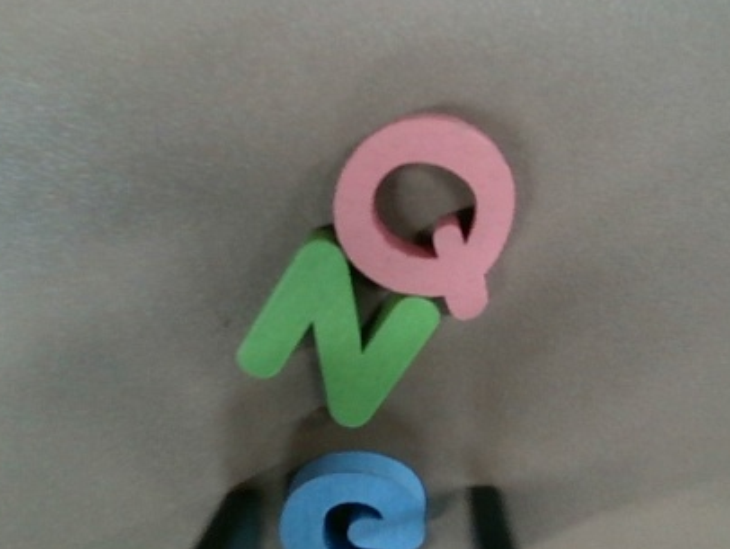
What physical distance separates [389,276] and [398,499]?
52mm

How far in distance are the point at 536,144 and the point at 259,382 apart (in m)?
0.075

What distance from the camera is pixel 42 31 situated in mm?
125

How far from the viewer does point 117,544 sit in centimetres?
16.6

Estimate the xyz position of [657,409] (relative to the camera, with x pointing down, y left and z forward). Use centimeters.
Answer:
(2.9, -6.2, 14.5)

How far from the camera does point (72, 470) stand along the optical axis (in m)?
0.159

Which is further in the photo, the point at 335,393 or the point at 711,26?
the point at 335,393

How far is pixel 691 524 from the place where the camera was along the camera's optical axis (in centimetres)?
15.4

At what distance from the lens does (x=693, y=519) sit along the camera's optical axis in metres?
0.154

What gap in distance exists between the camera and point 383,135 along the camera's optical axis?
0.406ft

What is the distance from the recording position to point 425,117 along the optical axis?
0.123m

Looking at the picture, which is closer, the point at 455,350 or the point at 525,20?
the point at 525,20

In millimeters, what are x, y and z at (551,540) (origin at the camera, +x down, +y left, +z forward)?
(62, -43, 158)

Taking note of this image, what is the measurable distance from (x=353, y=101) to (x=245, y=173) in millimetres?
25

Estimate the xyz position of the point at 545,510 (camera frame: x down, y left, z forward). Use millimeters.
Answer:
(53, -41, 155)

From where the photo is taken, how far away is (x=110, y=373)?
150 mm

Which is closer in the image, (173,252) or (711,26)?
(711,26)

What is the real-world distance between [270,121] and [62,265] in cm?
5.2

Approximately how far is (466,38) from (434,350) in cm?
6.1

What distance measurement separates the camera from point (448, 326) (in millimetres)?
141

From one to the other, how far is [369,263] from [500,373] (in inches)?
1.48
